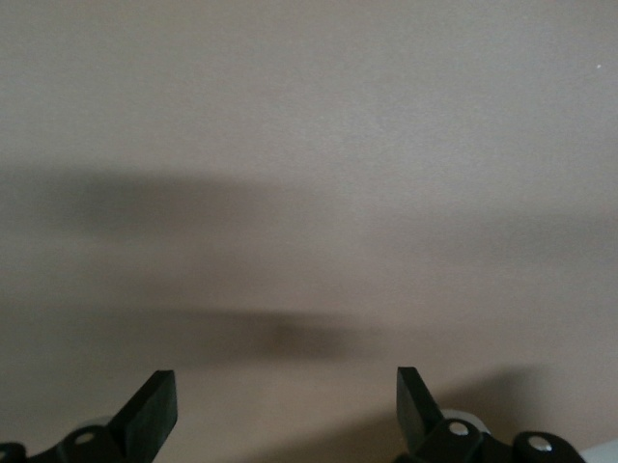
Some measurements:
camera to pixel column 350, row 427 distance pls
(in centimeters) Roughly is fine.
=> 24
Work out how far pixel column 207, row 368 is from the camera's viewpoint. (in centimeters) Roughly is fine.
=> 22
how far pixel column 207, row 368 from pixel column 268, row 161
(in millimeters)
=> 125
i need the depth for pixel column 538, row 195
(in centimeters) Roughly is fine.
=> 23
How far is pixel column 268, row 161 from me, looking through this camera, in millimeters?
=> 201
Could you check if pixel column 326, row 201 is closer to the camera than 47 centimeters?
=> Yes
